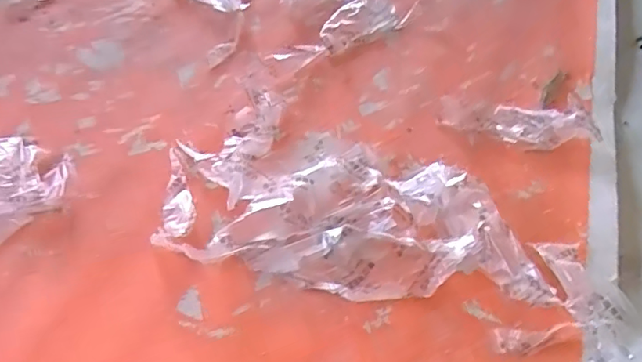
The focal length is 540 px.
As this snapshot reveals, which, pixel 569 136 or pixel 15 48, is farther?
pixel 15 48

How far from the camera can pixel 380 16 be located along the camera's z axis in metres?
1.05

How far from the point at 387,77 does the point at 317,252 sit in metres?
0.42

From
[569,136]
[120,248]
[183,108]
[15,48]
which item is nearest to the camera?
[120,248]

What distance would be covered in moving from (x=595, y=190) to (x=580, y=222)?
5.9 centimetres

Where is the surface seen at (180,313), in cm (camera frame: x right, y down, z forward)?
(-15.4, 14.4, 59.6)

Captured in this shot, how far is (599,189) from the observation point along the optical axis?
714 mm

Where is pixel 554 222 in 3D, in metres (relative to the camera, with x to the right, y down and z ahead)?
(0.296, 0.052, 0.690)

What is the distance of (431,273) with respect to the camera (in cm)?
61.5

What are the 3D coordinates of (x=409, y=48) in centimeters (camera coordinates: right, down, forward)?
(16.4, -24.4, 100.3)

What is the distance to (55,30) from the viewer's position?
1091mm

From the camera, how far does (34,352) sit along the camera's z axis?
563 mm

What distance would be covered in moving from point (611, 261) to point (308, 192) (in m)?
0.36

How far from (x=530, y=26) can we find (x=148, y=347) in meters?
0.87

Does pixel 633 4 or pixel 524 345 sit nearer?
pixel 524 345

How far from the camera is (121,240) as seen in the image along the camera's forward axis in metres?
0.67

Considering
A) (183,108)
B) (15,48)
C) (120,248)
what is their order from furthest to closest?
(15,48) → (183,108) → (120,248)

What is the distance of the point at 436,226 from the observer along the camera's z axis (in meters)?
0.66

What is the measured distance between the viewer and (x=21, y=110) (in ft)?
2.96

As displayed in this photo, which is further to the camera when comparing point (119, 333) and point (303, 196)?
point (303, 196)

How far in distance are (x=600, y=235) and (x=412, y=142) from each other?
0.914ft

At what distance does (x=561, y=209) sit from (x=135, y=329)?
53.4 centimetres

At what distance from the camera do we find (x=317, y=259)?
62.3cm
